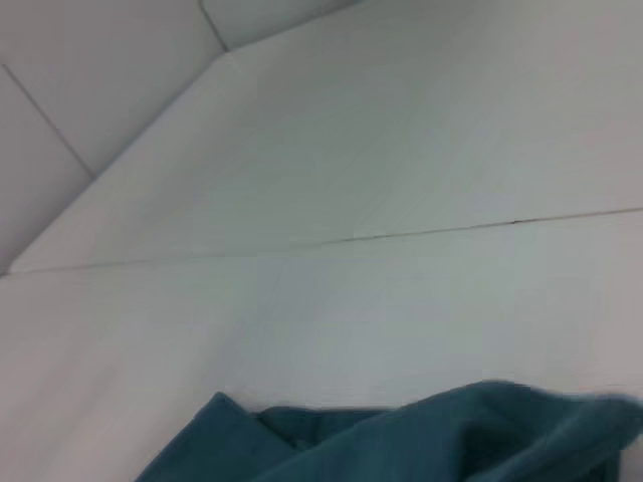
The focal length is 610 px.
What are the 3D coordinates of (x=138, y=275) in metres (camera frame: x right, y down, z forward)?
(-0.191, 0.032, 0.619)

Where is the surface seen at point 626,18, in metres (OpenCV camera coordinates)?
(0.264, -0.200, 0.543)

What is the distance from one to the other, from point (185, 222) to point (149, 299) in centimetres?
12.5

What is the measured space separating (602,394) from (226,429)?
8.25 inches

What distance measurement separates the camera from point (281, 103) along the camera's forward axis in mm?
816

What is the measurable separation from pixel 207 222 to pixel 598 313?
421 mm

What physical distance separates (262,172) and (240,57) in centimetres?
53.2

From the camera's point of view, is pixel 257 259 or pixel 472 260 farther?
pixel 257 259

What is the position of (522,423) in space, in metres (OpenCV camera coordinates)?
(0.087, 0.080, 0.274)

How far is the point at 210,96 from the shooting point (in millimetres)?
1015

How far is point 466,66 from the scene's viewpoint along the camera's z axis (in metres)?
0.627

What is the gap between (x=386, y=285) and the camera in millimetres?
416

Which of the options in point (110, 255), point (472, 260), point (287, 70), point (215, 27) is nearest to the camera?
point (472, 260)

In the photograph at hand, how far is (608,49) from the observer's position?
1.700 ft

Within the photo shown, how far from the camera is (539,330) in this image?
32.5 cm

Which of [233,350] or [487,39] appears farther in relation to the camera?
[487,39]

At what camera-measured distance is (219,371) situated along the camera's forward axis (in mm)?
431

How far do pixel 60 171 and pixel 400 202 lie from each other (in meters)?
0.655

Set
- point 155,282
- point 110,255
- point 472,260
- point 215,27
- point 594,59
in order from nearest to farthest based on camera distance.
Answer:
point 472,260, point 594,59, point 155,282, point 110,255, point 215,27

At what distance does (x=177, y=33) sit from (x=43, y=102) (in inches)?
11.68

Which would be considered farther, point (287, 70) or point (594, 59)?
point (287, 70)

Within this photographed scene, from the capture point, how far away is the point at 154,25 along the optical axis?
1073mm

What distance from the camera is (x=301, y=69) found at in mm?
886
